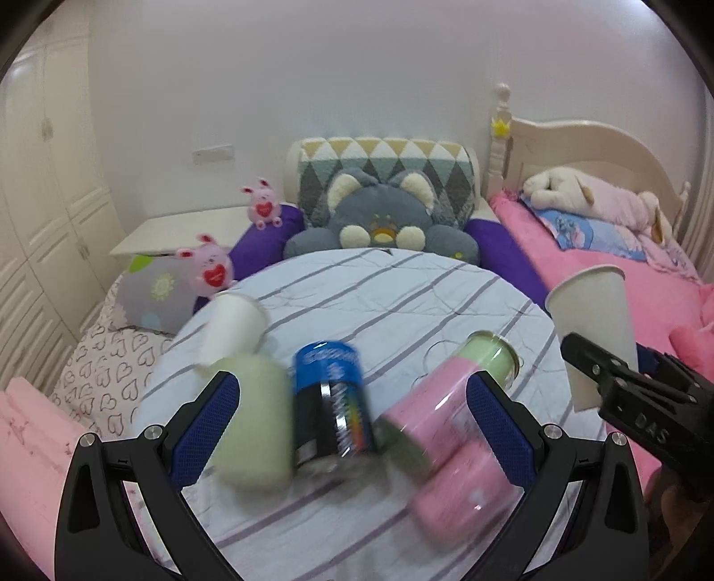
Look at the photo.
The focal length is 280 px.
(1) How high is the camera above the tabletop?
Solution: 0.242 metres
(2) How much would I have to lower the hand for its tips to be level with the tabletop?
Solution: 0.130 metres
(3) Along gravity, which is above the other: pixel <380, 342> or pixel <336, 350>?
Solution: pixel <336, 350>
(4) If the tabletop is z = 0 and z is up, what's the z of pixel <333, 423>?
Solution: 0.056 metres
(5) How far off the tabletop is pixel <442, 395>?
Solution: 0.059 metres
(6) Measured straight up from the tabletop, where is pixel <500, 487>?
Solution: 0.055 metres
